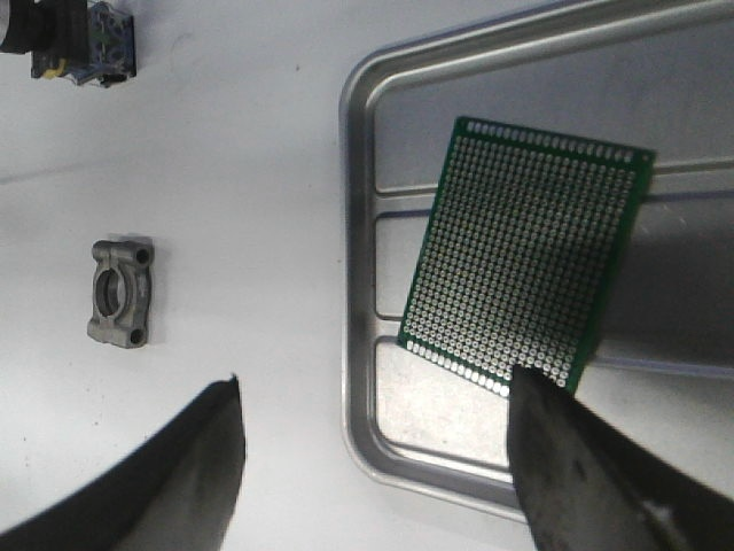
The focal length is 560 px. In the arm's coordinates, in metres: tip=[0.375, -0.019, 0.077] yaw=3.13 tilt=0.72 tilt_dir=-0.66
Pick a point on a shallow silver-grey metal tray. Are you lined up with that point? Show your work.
Shallow silver-grey metal tray: at (380, 150)
Going straight down, the gripper lands at: (506, 374)
Gap right in the picture ≈ -0.043 m
Gap up in the picture ≈ 0.077 m
Picture right, in the arm's axes = (cos(yaw), sin(yaw)) = (cos(3.13), sin(3.13)) = (-1.000, 0.012)
Picture up, in the arm's axes = (-sin(yaw), cos(yaw)) = (-0.012, -1.000)
Move = gap right × picture right + gap up × picture up = -0.043 × (-1.000, 0.012) + 0.077 × (-0.012, -1.000) = (0.042, -0.078) m
New position = tip + move = (0.375, -0.019) + (0.042, -0.078) = (0.417, -0.097) m
Length of the move = √(0.042² + (-0.078)²) = 0.089 m
Lined up (within 0.02 m)? 0.089 ≥ 0.02, so no
